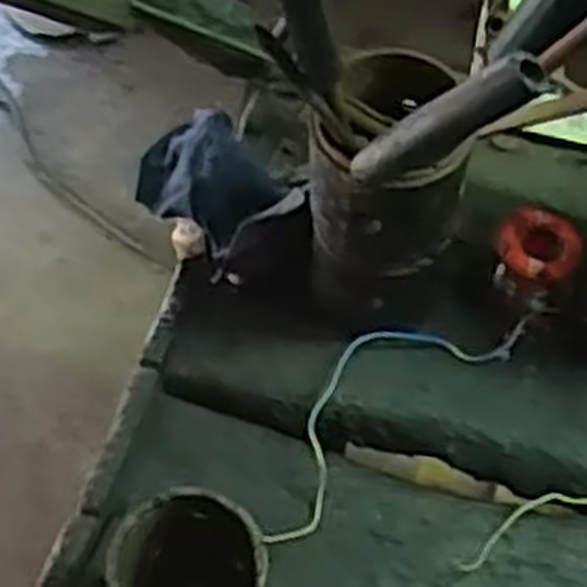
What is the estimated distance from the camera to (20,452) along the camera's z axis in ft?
5.711

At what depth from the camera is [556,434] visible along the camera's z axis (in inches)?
24.89

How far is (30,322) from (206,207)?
1.250 metres

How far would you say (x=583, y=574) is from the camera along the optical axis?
1.956ft

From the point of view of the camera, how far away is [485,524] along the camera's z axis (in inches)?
24.08

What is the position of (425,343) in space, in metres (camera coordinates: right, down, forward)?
(0.080, 0.030, 0.670)

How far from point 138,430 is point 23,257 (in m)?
1.259

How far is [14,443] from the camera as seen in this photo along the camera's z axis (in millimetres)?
1731

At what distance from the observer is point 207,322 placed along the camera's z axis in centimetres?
66.9

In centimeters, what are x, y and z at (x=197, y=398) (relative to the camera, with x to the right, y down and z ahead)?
(-5.5, 6.1, 65.3)

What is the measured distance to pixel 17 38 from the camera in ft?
6.996

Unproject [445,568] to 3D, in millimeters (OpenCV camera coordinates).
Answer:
(82, 147, 598)

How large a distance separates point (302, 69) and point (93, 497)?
0.278 metres

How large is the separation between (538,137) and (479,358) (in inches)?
6.77

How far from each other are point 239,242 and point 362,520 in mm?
173

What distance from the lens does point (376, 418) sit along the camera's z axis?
65.4 cm

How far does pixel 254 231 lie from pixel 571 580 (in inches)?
10.34

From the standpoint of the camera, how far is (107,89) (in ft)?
6.795
